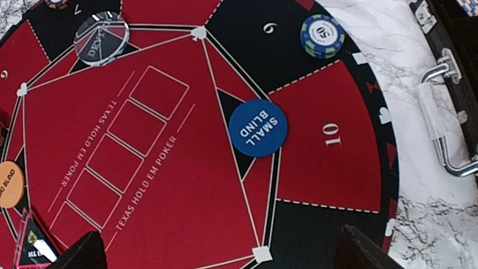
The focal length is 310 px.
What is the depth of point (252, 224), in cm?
22.3
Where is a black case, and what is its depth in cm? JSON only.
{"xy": [473, 62], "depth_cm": 22.9}
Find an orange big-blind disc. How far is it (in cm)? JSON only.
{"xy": [7, 181], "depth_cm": 25.0}
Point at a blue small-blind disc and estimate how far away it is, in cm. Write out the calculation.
Position in the image: (258, 127)
Opposite edges: (229, 128), (287, 128)
Span in pixels = 287 - 229 = 58 px
Real span ≈ 4.8 cm
Depth = focal length * real span / span in pixels = 310 * 4.8 / 58 = 25.7 cm
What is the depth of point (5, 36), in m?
0.321
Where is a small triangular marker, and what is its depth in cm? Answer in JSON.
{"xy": [31, 243], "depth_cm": 22.4}
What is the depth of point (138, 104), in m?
0.268
